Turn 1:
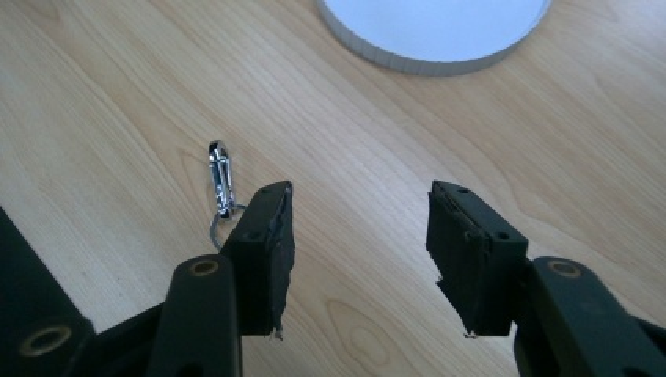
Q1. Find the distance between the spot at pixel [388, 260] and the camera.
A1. 198 millimeters, roughly.

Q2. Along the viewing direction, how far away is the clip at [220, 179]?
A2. Estimated at 197 millimeters.

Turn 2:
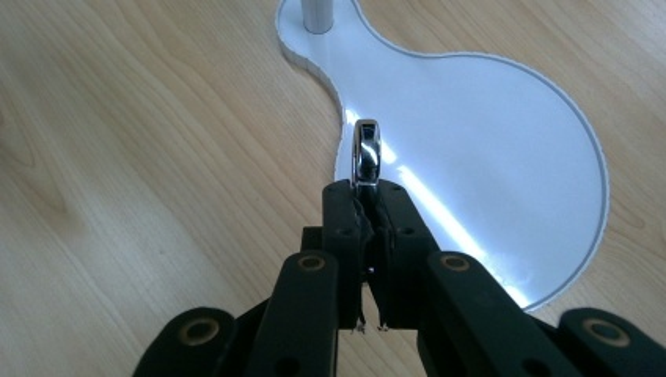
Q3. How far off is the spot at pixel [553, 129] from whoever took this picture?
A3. About 218 millimeters from the camera.

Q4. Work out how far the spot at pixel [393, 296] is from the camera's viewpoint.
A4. The depth is 79 millimeters.

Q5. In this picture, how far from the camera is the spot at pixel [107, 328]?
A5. Roughly 219 millimeters.

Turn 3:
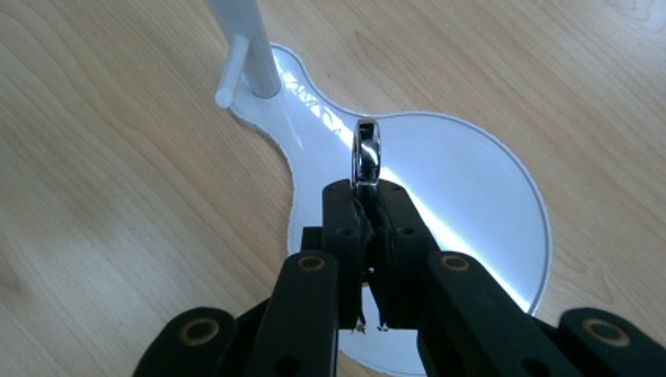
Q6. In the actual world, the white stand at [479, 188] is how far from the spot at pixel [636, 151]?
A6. My estimate is 123 millimeters.

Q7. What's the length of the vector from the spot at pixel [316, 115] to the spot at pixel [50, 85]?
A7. Best guess: 193 millimeters.

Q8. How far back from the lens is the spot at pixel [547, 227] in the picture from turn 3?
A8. 220 millimeters from the camera.

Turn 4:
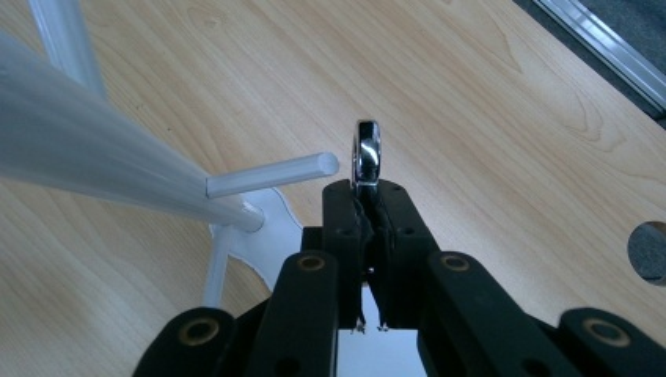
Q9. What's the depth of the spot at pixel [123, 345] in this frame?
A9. About 243 millimeters from the camera.

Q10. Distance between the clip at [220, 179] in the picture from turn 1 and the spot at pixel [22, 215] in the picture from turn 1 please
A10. It's about 124 millimeters.

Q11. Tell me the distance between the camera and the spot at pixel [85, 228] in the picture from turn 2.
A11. Its depth is about 228 millimeters.

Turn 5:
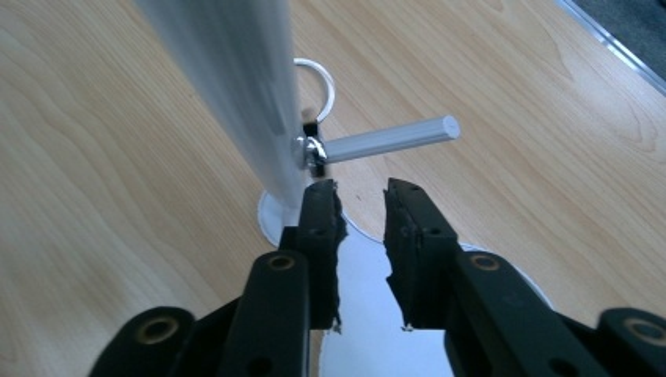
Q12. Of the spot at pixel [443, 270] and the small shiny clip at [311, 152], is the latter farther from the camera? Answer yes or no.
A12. yes

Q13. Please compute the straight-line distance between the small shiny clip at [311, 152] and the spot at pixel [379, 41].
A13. The distance is about 225 millimeters.

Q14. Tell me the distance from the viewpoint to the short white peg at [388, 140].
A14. Maybe 104 millimeters.

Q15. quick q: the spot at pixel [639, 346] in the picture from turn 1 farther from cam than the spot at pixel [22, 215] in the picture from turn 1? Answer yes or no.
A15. no

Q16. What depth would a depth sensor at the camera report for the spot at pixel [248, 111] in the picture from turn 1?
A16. 222 millimeters, roughly.

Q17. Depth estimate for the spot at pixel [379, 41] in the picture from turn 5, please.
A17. Roughly 289 millimeters from the viewpoint.

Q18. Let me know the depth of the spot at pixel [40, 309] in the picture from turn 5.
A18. It's 240 millimeters away.

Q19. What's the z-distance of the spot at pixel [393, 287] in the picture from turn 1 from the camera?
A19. 194 millimeters from the camera.

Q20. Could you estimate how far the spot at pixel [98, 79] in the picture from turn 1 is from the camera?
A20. The camera is 228 millimeters from the spot at pixel [98, 79] in the picture from turn 1.

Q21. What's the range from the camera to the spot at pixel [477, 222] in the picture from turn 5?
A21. Around 258 millimeters.

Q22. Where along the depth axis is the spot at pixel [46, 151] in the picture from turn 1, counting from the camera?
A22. The spot at pixel [46, 151] in the picture from turn 1 sits about 215 millimeters away.

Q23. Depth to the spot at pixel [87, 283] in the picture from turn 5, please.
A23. I'd estimate 244 millimeters.

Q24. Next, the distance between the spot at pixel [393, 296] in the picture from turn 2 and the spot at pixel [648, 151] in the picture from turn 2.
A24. approx 250 millimeters

